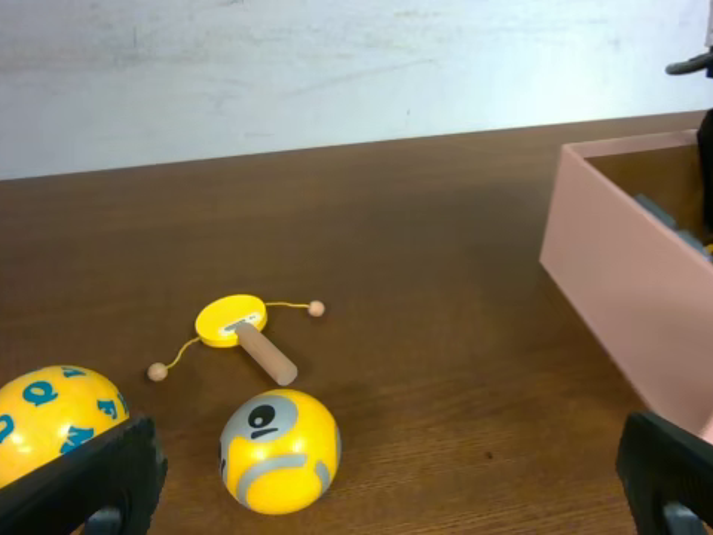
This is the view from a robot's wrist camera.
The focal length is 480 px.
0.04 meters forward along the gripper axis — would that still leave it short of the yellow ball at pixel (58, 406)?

Yes.

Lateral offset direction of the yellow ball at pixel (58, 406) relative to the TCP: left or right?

Left.

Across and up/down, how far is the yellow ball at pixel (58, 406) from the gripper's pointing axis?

Left: 0.157 meters and down: 0.084 meters.

